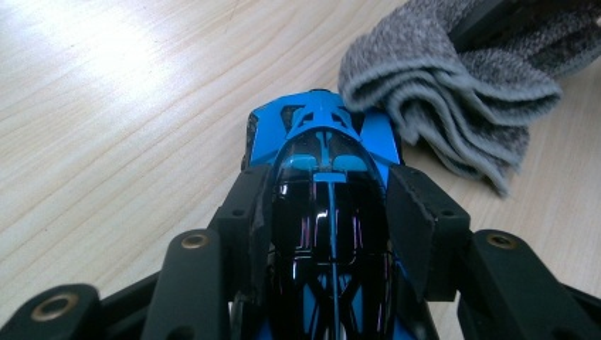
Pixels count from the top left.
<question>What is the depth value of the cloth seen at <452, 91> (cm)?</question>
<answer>13.2 centimetres</answer>
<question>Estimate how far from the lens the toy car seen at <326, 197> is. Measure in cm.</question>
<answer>9.3 centimetres</answer>
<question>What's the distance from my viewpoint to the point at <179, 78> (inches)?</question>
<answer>6.9 inches</answer>
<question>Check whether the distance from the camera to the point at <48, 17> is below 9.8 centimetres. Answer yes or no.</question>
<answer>no</answer>
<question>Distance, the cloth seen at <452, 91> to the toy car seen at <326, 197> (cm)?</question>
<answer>8.1 centimetres</answer>
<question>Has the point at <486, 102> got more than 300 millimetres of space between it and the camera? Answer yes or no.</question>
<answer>no</answer>
